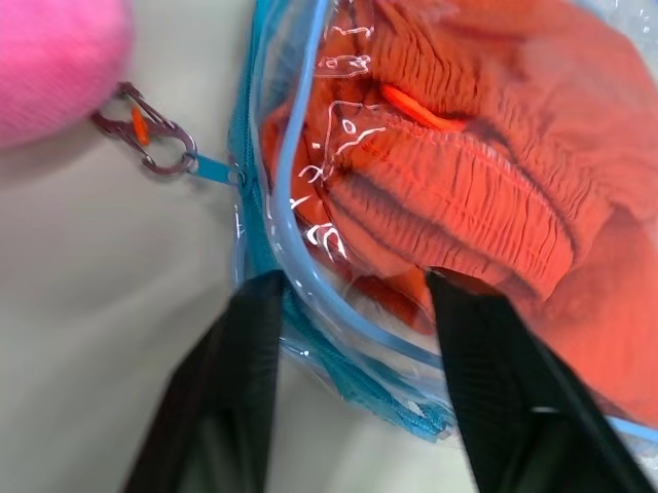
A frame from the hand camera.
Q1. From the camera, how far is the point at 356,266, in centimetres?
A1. approximately 12 cm

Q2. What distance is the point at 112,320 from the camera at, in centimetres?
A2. approximately 11 cm

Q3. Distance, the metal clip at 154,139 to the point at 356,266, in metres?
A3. approximately 0.08 m

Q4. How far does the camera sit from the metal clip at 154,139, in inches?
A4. approximately 5 in

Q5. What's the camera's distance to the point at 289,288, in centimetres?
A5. approximately 10 cm

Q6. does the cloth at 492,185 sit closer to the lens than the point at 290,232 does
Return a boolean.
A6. false

